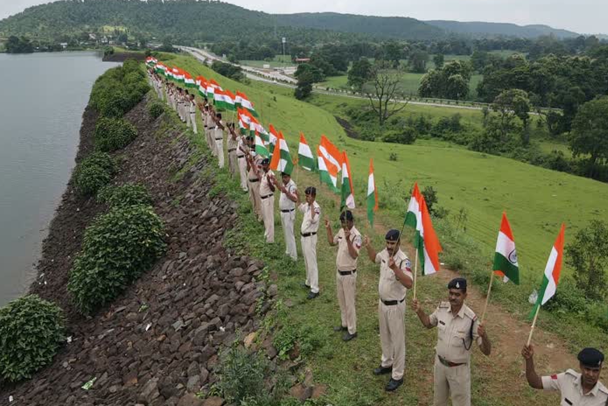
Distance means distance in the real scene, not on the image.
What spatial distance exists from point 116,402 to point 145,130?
22531mm

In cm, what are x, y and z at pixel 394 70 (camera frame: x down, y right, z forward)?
(-1834, 1257, 6421)

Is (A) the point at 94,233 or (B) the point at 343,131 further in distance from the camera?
(B) the point at 343,131

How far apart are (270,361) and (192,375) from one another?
1666 mm

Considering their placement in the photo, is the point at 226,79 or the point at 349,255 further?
the point at 226,79

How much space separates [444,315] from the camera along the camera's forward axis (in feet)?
18.1

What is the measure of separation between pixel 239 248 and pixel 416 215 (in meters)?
5.96

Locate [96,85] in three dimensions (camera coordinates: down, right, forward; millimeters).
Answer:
(-12248, -21585, 47444)

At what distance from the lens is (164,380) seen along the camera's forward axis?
8.41 meters

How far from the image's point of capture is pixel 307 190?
8.47 meters

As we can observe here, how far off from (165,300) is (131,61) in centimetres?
4670

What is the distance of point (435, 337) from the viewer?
25.6ft

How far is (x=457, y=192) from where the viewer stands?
89.5ft

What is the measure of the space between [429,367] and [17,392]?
9.59m

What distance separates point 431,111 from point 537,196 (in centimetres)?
3293

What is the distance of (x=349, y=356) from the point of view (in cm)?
730

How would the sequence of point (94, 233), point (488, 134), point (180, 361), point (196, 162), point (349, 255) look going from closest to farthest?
point (349, 255) → point (180, 361) → point (94, 233) → point (196, 162) → point (488, 134)

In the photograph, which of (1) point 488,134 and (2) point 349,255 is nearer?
(2) point 349,255

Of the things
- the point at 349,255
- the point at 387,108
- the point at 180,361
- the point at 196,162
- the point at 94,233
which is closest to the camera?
the point at 349,255

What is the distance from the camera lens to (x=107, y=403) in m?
8.71

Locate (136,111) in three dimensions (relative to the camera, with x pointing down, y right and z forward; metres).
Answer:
(-6.76, -12.36, 33.79)

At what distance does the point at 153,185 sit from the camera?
20.4 meters

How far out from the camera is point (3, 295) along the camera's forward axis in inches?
679
